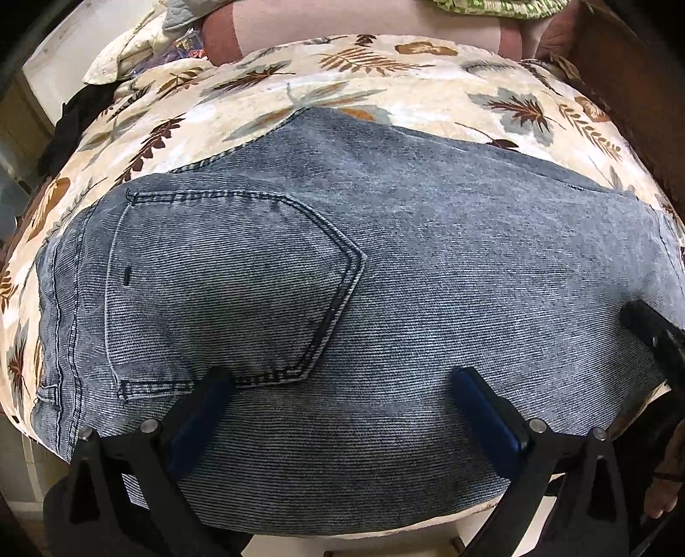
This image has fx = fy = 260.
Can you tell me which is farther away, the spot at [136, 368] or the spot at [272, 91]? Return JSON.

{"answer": "spot at [272, 91]"}

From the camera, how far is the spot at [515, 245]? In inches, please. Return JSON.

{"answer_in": 4.8}

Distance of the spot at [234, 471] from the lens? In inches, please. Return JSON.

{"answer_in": 3.2}

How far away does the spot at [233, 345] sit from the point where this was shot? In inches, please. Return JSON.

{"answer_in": 4.0}

